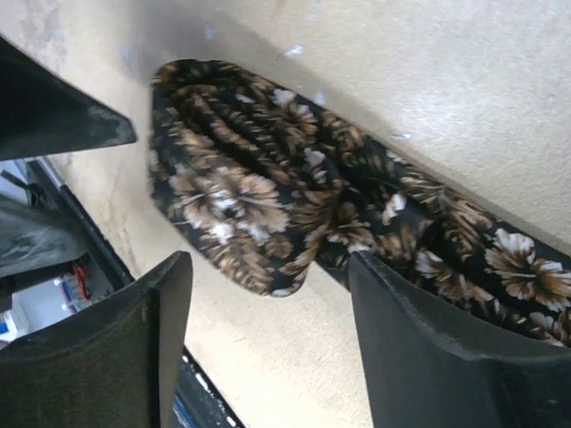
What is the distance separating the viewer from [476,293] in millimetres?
129

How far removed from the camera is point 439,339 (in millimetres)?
75

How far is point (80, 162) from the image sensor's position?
37.0 cm

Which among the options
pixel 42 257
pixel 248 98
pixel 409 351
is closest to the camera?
pixel 409 351

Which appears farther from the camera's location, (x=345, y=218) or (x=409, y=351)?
(x=345, y=218)

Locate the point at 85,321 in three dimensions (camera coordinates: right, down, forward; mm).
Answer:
(-40, 21, 85)

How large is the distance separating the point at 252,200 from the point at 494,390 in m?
0.100

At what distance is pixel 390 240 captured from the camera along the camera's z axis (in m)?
0.142

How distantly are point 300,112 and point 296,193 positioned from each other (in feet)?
0.144

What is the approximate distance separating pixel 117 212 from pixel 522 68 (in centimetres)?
30.3

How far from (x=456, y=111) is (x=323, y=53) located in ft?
0.176

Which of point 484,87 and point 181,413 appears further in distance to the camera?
point 181,413

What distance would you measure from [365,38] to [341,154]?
0.039m

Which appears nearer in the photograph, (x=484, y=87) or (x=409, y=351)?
(x=409, y=351)

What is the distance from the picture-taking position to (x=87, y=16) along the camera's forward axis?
27.9 centimetres

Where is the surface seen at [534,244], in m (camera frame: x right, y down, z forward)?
(0.066, 0.008, 0.117)

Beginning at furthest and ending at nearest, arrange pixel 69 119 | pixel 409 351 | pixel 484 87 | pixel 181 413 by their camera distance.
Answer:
1. pixel 181 413
2. pixel 69 119
3. pixel 484 87
4. pixel 409 351

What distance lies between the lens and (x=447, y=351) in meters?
0.067

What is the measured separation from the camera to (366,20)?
141 millimetres

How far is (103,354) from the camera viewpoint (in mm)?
71

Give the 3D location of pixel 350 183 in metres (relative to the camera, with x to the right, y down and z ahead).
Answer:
(0.023, -0.011, 0.154)

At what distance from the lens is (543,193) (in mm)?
120
